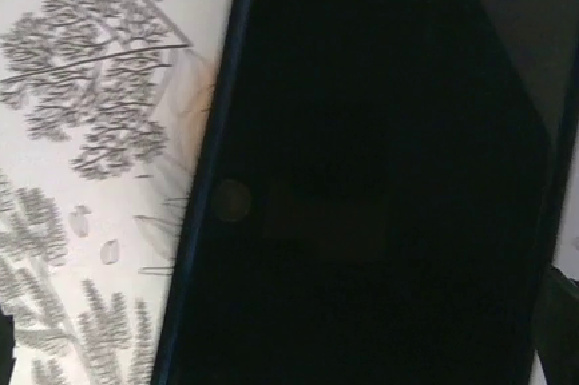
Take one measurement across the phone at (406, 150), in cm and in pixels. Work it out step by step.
Actual span ~ 7.9 cm
Edges: (210, 113), (565, 180)
Span in the image = sqrt((565 - 210)**2 + (180 - 113)**2) = 361 px
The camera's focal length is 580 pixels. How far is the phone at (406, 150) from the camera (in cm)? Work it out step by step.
Distance from the camera = focal length * actual span / span in the image = 580 * 7.9 / 361 = 12.7 cm
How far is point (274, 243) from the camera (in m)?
0.127
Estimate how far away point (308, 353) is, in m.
0.126
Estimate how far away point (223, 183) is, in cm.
12.9
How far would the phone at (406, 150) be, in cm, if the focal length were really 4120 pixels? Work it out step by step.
Distance from the camera = focal length * actual span / span in the image = 4120 * 7.9 / 361 = 90.2 cm
